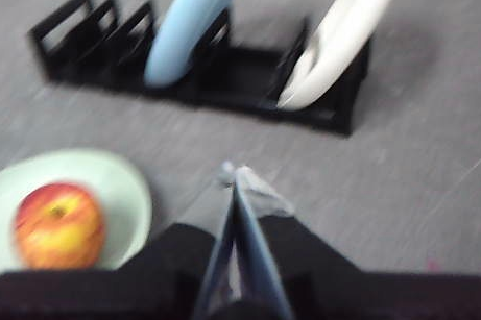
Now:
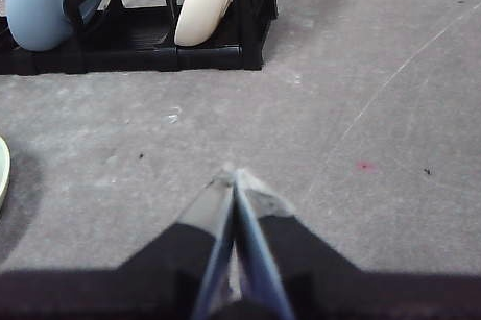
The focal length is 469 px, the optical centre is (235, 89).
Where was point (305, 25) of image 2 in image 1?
[393, 92]
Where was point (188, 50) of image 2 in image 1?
[289, 113]
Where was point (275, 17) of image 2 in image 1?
[367, 76]
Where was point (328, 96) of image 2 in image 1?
[408, 182]
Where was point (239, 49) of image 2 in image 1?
[333, 118]
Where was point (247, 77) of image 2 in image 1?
[337, 145]
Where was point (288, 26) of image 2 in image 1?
[378, 90]
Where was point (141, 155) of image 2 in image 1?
hidden
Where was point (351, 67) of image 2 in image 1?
[431, 152]
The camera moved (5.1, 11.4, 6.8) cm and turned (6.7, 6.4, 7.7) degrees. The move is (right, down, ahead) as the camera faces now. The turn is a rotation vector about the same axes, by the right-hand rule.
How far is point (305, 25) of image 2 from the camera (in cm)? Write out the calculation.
In image 1: (393, 92)
Lens distortion: small
Corrected for the turn = (393, 92) rotated by (-6.7, -6.4, -7.7) degrees = (340, 129)
Disparity in y = 129 - 25 = 104 px
Pixels from centre = 129 - 89 = 40 px
Depth = (focal length * move down - pixels from centre * move ahead) / disparity = (469 * 11.4 - 40 * 6.8) / 104 = (5346.6 - 272) / 104 = 5074.6 / 104 = 48.8 cm
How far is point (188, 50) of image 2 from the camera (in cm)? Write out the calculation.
In image 1: (289, 113)
Lens distortion: small
Corrected for the turn = (289, 113) rotated by (-6.7, -6.4, -7.7) degrees = (243, 164)
Disparity in y = 164 - 50 = 114 px
Pixels from centre = 164 - 89 = 75 px
Depth = (focal length * move down - pixels from centre * move ahead) / disparity = (469 * 11.4 - 75 * 6.8) / 114 = (5346.6 - 510) / 114 = 4836.6 / 114 = 42.4 cm
